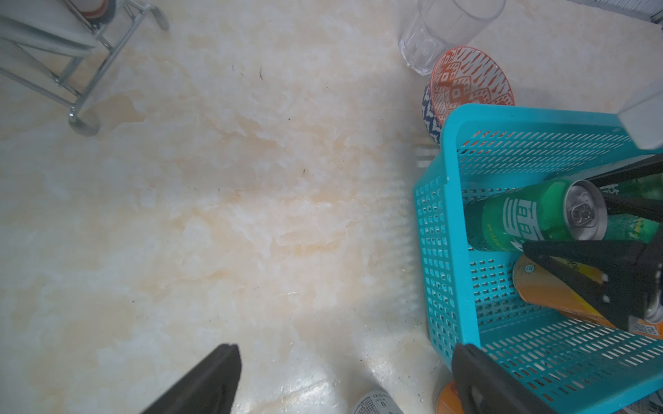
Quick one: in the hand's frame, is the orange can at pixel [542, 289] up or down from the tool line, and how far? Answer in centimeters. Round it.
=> Go 11cm down.
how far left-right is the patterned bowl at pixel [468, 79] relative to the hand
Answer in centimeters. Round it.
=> Maybe 15cm to the right.
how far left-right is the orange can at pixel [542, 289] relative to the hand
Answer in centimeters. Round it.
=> Maybe 24cm to the right.
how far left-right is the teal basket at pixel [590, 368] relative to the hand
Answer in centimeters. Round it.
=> Maybe 27cm to the right.
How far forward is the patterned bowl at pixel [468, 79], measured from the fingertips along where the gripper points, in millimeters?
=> That'd be 249mm.
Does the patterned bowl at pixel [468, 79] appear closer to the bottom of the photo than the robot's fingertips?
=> No.
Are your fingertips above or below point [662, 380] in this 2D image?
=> In the 2D image, the fingertips are above point [662, 380].
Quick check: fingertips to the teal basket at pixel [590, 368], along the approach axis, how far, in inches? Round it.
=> 3in forward.
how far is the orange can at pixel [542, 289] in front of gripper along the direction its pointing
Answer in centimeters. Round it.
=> Roughly 15cm ahead of the tips.
